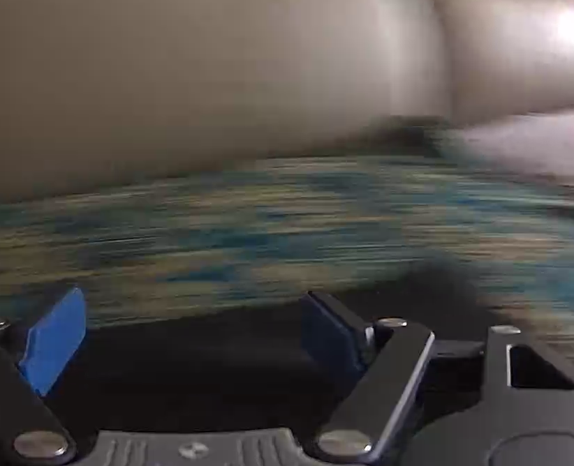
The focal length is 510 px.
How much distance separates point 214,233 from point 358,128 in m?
0.350

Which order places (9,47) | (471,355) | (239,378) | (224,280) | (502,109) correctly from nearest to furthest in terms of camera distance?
(471,355) → (239,378) → (224,280) → (9,47) → (502,109)

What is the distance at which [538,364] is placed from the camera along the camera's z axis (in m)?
0.085

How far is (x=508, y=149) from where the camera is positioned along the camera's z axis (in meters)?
0.683

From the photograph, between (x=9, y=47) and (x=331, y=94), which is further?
(x=331, y=94)

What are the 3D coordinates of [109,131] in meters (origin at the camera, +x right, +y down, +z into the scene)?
(-0.179, -0.102, 0.501)

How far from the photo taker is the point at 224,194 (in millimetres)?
424

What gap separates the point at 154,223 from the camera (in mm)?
365

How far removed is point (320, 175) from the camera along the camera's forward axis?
481mm

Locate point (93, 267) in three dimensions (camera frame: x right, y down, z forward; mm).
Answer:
(-117, 23, 305)

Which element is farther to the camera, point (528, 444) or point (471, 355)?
point (471, 355)

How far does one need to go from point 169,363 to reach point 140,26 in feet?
1.342

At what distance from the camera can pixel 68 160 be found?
490 mm

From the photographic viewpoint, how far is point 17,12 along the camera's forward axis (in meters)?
0.443

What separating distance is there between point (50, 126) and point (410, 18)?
1.722ft

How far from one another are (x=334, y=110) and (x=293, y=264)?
34.5cm

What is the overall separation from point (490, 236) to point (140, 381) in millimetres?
294

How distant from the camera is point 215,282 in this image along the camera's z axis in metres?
0.303

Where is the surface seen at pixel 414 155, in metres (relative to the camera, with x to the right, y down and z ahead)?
(0.143, -0.082, 0.564)

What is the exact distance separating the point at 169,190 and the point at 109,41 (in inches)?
7.30

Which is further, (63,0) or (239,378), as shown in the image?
(63,0)

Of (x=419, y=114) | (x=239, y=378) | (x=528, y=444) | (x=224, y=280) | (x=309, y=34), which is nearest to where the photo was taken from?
(x=528, y=444)

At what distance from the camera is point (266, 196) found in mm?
425
